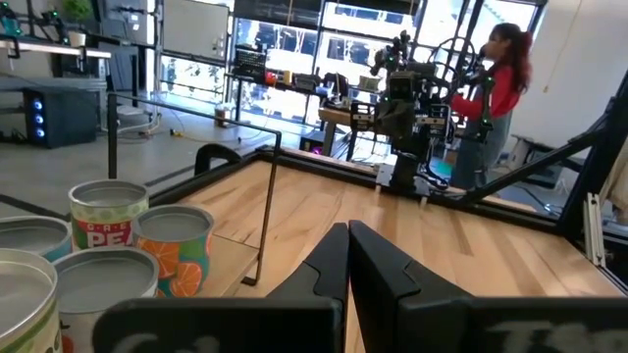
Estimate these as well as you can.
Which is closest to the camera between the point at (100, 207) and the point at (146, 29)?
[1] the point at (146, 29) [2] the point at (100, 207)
2
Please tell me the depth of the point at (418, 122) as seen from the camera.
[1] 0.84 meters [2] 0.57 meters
2
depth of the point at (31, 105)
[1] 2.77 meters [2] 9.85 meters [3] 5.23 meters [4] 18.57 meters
1
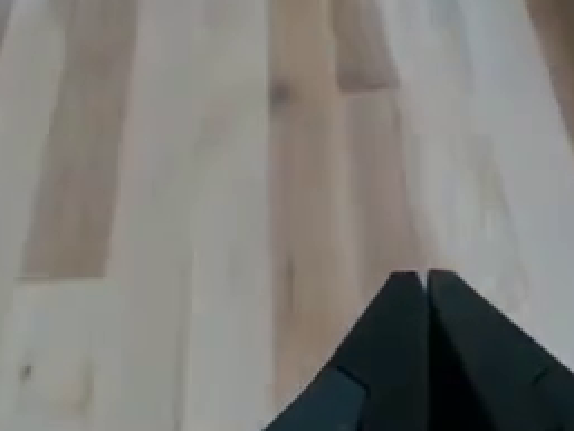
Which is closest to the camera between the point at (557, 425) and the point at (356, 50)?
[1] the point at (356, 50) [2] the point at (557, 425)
2
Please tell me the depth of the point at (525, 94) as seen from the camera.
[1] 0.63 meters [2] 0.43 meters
2
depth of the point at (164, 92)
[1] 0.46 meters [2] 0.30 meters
1
